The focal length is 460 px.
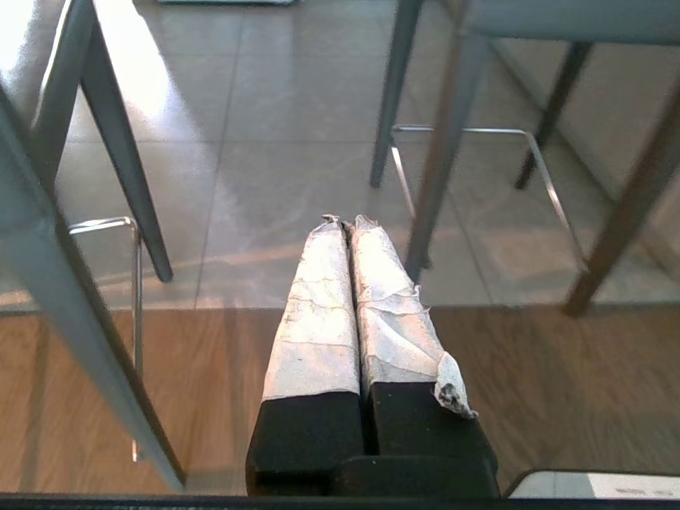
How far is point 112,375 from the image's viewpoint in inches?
16.42

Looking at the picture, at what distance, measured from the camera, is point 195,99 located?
1.419 m

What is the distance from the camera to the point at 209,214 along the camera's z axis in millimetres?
1061

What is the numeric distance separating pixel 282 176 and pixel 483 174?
527 millimetres

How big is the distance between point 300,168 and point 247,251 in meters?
0.327

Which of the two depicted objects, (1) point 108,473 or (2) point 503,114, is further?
(2) point 503,114

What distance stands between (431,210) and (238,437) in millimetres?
471

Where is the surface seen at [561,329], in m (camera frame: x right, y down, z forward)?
(0.424, 0.143, 0.915)

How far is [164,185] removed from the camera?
44.30 inches

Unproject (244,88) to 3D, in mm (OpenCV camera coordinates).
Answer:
(-314, -541, 1489)

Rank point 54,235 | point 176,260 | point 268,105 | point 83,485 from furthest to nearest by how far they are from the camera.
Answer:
point 268,105 → point 176,260 → point 83,485 → point 54,235

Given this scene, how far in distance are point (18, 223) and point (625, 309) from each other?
1041 mm

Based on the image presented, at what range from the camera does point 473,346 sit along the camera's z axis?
0.871 meters

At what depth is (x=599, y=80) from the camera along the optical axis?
1165mm

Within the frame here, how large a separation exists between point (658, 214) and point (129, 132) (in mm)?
1016

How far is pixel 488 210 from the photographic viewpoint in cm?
115.0

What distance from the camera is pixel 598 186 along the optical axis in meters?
1.242

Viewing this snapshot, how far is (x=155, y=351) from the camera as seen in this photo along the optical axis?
0.805m

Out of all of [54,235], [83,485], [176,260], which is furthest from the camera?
[176,260]

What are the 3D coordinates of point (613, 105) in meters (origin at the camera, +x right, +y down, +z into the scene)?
(0.632, -0.345, 1.115)

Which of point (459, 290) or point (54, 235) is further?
point (459, 290)

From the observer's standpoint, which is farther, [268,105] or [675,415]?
[268,105]

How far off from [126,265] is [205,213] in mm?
218
